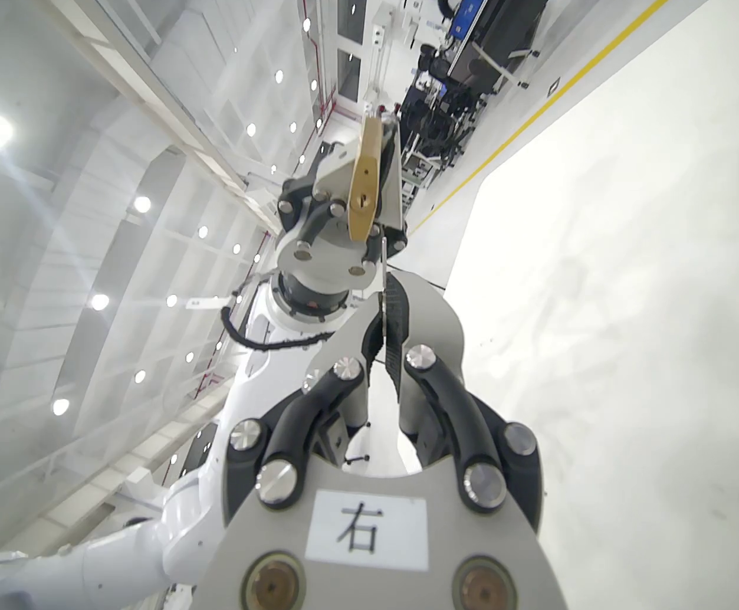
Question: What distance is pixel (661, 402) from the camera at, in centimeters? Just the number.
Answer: 16.1

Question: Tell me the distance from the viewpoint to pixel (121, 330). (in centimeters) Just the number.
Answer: 353.0

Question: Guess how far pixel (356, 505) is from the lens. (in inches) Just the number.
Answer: 2.2

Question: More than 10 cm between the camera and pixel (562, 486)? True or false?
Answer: true

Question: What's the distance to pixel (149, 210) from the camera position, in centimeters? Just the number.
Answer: 325.4

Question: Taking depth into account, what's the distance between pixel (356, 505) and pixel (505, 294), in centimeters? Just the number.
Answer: 37.5

